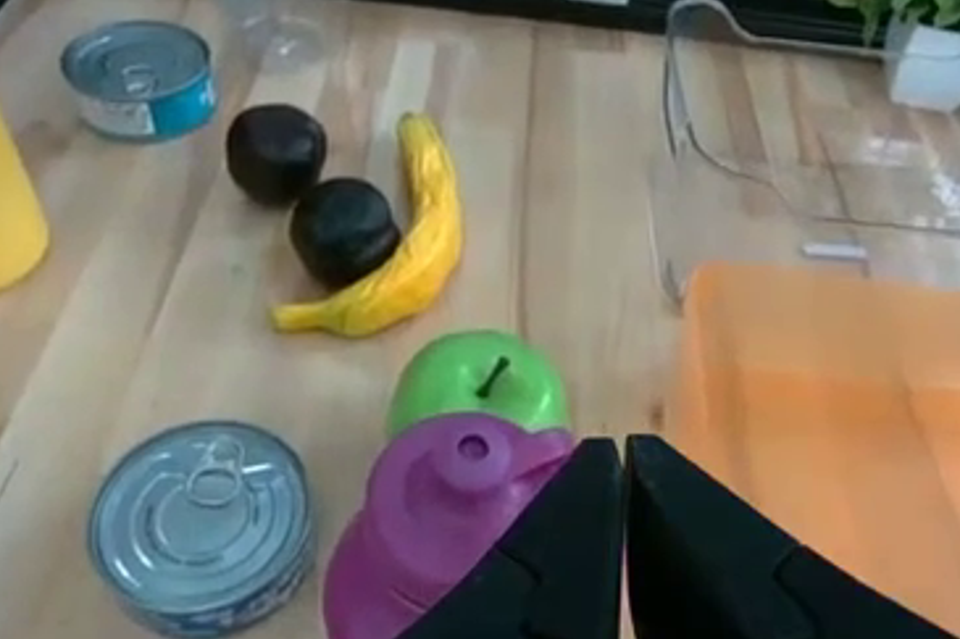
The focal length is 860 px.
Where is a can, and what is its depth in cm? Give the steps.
Position in the image: (201, 527)
Endpoints: (90, 553), (309, 509)
Apparent span = sqrt((309 - 90)^2 + (553 - 509)^2) = 223 px
Physical span: about 8.3 cm
Distance from the camera = focal length * physical span / apparent span = 860 * 8.3 / 223 = 32.0 cm
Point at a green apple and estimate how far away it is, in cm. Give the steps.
Position in the image: (482, 372)
Endpoints: (399, 384), (562, 378)
Apparent span = sqrt((562 - 399)^2 + (384 - 378)^2) = 163 px
Physical span: about 6.8 cm
Distance from the camera = focal length * physical span / apparent span = 860 * 6.8 / 163 = 35.9 cm
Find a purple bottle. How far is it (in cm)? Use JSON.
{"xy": [464, 466], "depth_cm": 18.2}
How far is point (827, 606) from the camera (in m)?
0.064
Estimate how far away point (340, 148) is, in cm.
54.1
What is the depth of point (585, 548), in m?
0.074
